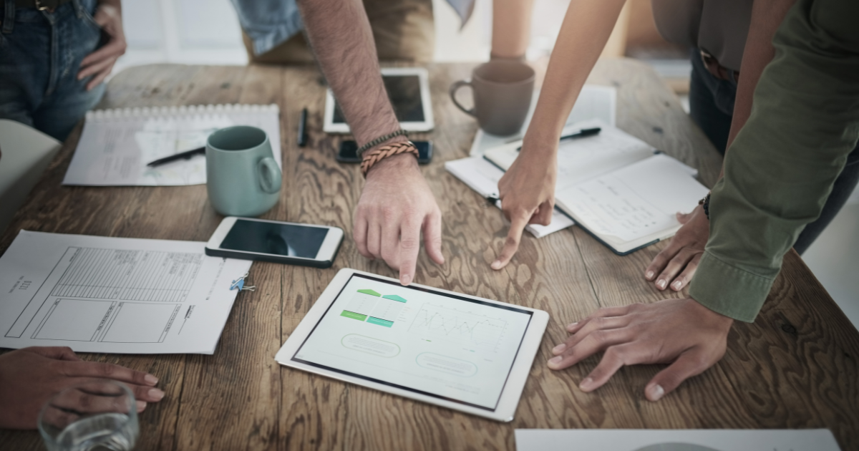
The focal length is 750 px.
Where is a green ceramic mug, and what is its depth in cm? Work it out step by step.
Location: (241, 172)
Edges: (233, 127), (250, 215)
Apparent size = √((250 − 233)² + (215 − 127)²) = 90 px
Physical size ≈ 10.1 cm
Depth = focal length × physical size ÷ apparent size = 750 × 10.1 ÷ 90 = 84.2 cm
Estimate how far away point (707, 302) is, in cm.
67.7
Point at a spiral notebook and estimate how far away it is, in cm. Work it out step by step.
Location: (157, 139)
Edges: (71, 159), (278, 119)
Apparent size = √((278 − 71)² + (159 − 119)²) = 211 px
Physical size ≈ 28.4 cm
Depth = focal length × physical size ÷ apparent size = 750 × 28.4 ÷ 211 = 100.9 cm
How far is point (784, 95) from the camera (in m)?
0.620
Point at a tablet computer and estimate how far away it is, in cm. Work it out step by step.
Location: (419, 343)
Edges: (298, 326), (532, 361)
Apparent size = √((532 − 298)² + (361 − 326)²) = 237 px
Physical size ≈ 21.9 cm
Depth = focal length × physical size ÷ apparent size = 750 × 21.9 ÷ 237 = 69.3 cm
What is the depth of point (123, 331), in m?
0.702
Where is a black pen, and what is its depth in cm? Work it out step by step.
Location: (577, 134)
Edges: (516, 149), (601, 129)
Apparent size = √((601 − 516)² + (149 − 129)²) = 87 px
Physical size ≈ 11.7 cm
Depth = focal length × physical size ÷ apparent size = 750 × 11.7 ÷ 87 = 100.9 cm
